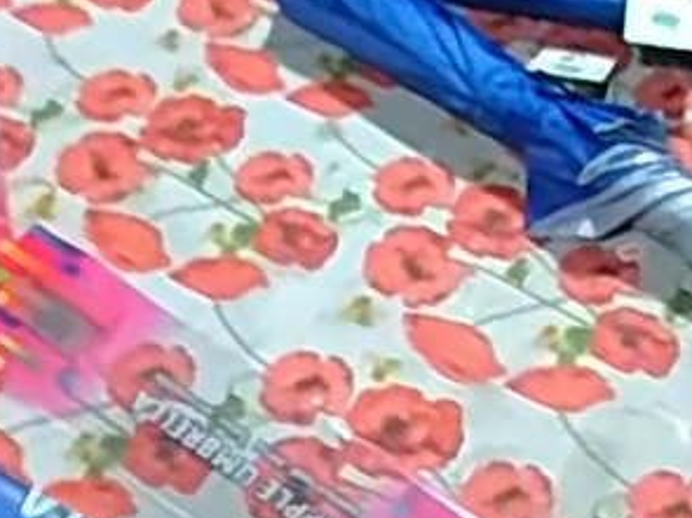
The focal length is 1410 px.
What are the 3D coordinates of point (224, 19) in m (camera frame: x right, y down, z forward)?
(-0.068, -0.134, 0.805)

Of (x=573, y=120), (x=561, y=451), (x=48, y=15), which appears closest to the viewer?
(x=561, y=451)

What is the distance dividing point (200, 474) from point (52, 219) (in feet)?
0.57

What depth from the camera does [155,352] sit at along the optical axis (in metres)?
0.66

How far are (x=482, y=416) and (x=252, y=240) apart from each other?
0.15m

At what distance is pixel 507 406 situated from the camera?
0.62m

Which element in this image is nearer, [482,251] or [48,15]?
[482,251]

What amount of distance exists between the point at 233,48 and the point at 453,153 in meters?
0.15

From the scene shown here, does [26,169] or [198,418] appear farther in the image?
[26,169]

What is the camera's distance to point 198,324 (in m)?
0.67

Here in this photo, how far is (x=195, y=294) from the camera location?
68.0 centimetres

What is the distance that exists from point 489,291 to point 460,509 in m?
0.12

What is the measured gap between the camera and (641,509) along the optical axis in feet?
1.92

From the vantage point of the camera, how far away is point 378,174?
2.376 ft

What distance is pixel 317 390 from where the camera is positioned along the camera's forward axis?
638mm

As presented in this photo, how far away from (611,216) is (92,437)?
0.26m

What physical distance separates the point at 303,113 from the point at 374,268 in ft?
0.37

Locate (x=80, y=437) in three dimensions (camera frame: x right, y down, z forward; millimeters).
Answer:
(-117, 79, 633)

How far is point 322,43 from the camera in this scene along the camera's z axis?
0.78 metres

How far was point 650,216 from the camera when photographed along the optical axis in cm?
66.5

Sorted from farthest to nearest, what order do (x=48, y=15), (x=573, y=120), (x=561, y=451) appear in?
(x=48, y=15), (x=573, y=120), (x=561, y=451)

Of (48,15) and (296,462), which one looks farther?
(48,15)

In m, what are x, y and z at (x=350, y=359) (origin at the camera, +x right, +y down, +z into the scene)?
(0.002, 0.047, 0.649)
